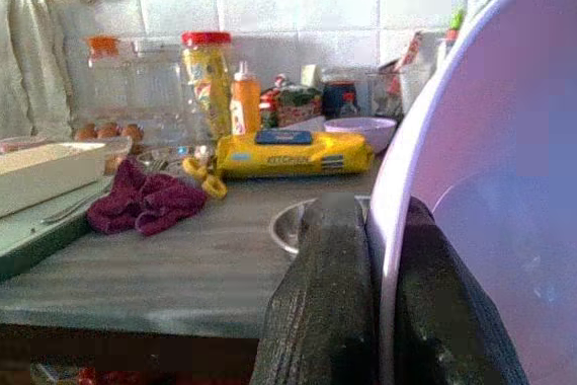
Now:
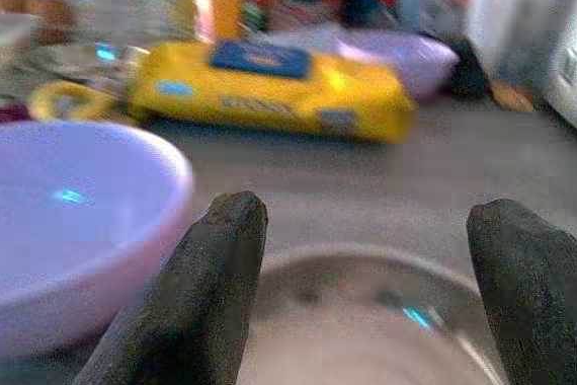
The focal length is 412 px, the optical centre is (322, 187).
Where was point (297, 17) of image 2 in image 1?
[295, 116]
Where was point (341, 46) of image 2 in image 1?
[327, 127]
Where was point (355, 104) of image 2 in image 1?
[342, 152]
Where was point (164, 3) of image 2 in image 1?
[206, 119]
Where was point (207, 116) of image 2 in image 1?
[260, 169]
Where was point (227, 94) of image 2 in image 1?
[270, 156]
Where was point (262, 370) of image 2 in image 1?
hidden
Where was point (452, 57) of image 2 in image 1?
[395, 125]
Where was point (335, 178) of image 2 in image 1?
[336, 190]
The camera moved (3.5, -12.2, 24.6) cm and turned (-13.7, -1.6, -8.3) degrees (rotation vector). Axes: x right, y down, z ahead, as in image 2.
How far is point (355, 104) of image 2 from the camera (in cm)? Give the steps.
Match in image 1: (342, 152)
Lens distortion: small
Without the rotation = (342, 152) rotated by (13.7, 1.6, 8.3) degrees = (367, 53)
Disparity in y = 53 - 104 = -51 px
Pixels from centre = 53 - 187 = -134 px
Depth = (focal length · move down - pixels from centre · move ahead) / disparity = (412 · (-12.2) - (-134) · 24.6) / (-51) = (-5026.4 - (-3296.4)) / (-51) = -1730 / (-51) = 33.9 cm
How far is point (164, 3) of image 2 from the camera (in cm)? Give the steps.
Match in image 1: (206, 119)
Lens distortion: small
Without the rotation = (206, 119) rotated by (13.7, 1.6, 8.3) degrees = (229, -4)
Disparity in x = 229 - 164 = 65 px
Pixels from centre = 229 - 322 = -93 px
Depth = (focal length · move right - pixels from centre · move ahead) / disparity = (412 · 3.5 - (-93) · 24.6) / 65 = (1442 - (-2287.8)) / 65 = 3729.8 / 65 = 57.4 cm
